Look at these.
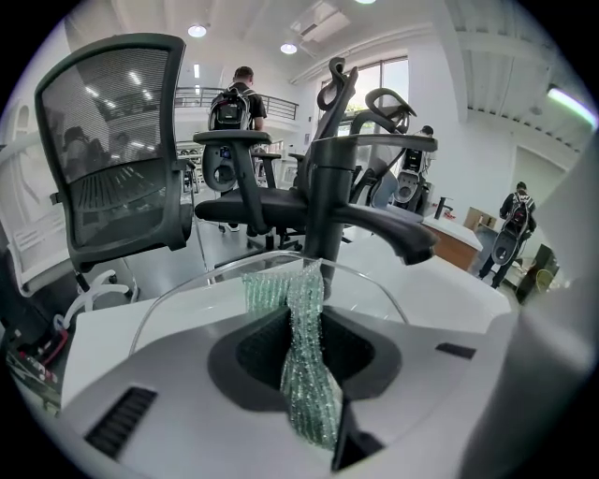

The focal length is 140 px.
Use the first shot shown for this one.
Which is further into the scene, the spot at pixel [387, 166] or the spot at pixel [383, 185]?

The spot at pixel [383, 185]

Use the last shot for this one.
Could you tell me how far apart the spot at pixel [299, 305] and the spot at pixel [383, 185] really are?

~123.5 cm

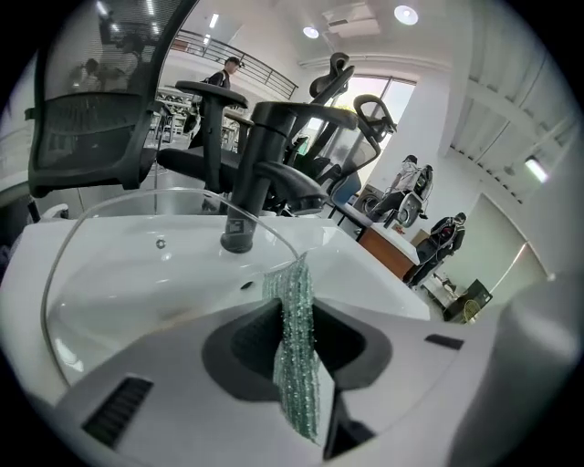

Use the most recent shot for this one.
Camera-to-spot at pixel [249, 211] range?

~15.6 cm

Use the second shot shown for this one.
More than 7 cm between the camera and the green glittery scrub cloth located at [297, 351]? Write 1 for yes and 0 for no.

1

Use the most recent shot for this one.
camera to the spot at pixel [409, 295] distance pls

~27.0 cm

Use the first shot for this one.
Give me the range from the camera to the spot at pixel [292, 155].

~91.3 cm

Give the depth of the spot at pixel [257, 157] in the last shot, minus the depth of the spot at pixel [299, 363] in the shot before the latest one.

3.6 cm

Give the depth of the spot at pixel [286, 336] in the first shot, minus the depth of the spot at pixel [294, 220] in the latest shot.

-23.2 cm

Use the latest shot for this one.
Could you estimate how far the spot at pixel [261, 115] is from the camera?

~10.4 cm

